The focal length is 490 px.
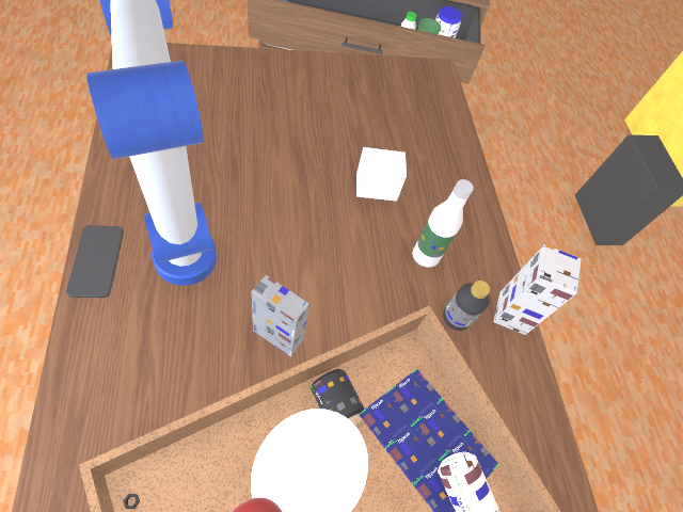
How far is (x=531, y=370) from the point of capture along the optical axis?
93.0 centimetres

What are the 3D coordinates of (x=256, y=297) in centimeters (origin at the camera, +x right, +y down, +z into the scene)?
(-13.2, 6.4, 75.9)

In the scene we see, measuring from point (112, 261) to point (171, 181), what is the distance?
37.7 centimetres

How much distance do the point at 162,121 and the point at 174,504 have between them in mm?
568

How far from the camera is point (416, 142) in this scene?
3.935ft

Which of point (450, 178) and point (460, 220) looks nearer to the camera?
point (460, 220)

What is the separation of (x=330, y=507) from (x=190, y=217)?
1.569ft

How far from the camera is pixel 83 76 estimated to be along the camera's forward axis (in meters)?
2.15

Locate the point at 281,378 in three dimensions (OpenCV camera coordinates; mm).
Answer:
(-97, 196, 780)

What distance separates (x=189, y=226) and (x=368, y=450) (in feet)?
1.55

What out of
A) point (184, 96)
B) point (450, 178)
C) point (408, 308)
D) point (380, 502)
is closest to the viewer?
point (184, 96)

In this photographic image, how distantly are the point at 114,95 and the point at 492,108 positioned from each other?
7.366ft

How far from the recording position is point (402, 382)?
0.82 m

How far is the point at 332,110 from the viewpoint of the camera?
1216 mm

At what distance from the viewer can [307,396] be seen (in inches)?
33.18

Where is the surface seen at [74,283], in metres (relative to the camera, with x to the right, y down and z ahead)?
(-0.485, 0.049, 0.883)

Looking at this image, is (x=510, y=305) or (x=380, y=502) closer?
(x=380, y=502)

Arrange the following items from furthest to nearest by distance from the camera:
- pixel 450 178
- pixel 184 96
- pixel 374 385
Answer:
pixel 450 178, pixel 374 385, pixel 184 96

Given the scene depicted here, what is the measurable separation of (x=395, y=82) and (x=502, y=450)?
3.079 feet

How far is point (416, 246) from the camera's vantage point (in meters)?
1.00

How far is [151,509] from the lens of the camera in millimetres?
725

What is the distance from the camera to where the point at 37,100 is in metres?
2.04
